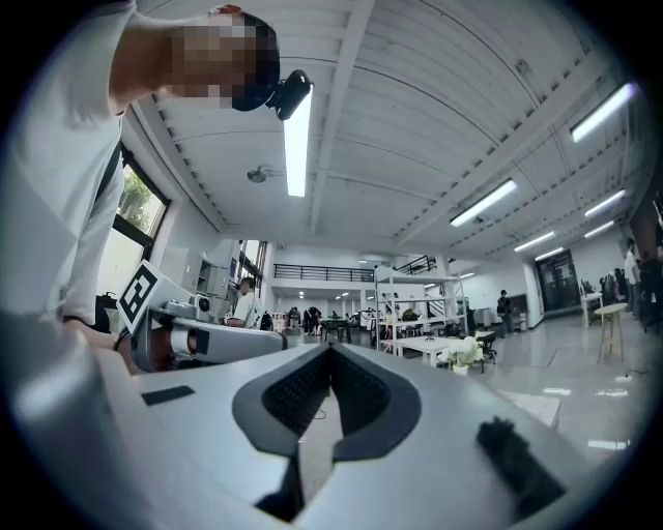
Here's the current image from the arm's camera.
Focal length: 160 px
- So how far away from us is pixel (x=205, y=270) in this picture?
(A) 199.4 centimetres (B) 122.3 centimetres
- (A) 199.4 centimetres
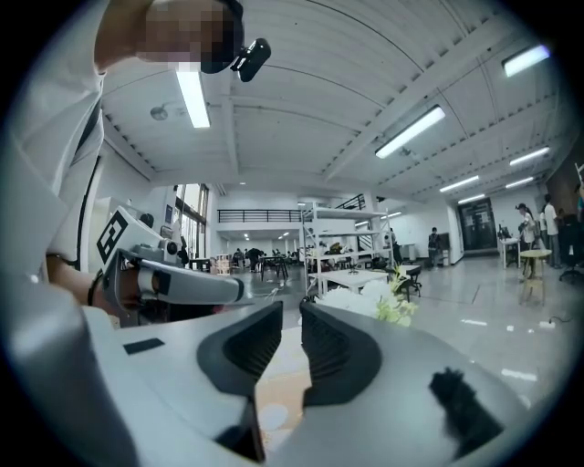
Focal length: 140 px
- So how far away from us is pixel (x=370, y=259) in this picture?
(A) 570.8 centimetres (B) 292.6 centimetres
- (B) 292.6 centimetres
